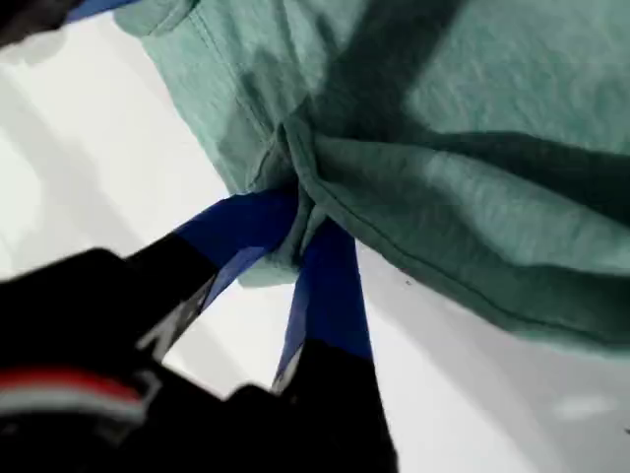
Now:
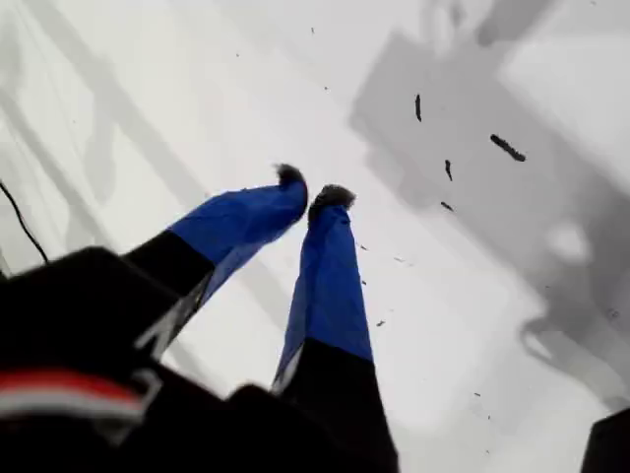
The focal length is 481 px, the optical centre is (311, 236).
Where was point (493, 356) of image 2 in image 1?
out of view
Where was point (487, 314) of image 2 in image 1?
out of view
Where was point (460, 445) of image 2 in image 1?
out of view
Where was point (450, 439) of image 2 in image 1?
out of view
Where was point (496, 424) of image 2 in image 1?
out of view
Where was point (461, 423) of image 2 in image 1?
out of view
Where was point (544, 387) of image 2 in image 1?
out of view
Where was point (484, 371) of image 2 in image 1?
out of view
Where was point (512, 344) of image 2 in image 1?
out of view
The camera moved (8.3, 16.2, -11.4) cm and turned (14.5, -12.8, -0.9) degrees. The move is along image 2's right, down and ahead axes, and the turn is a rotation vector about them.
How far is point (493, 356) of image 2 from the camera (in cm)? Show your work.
Match in image 1: out of view, so can't triangulate
Depth by eye ≈ 23.4 cm
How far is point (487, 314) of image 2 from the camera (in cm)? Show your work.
Match in image 1: out of view, so can't triangulate
Depth by eye ≈ 22.7 cm
